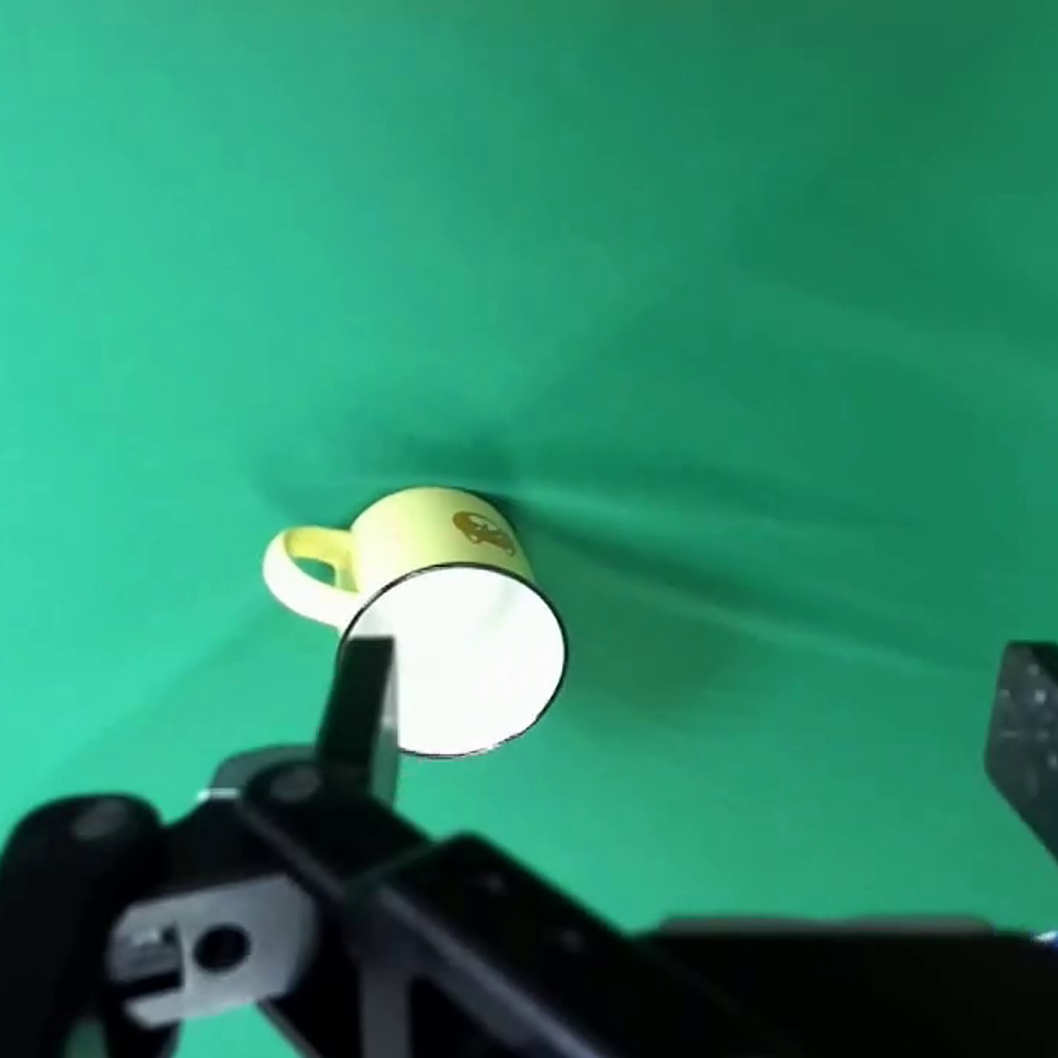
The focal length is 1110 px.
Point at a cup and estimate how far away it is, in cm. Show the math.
Location: (451, 599)
Edge pixels: (356, 517), (531, 726)
Span in the image = √((531 − 356)² + (726 − 517)²) = 273 px
Real span ≈ 11.7 cm
Depth = focal length × real span ÷ span in the image = 1110 × 11.7 ÷ 273 = 47.6 cm
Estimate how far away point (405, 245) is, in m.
0.45
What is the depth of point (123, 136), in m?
0.41
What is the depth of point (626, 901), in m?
0.66
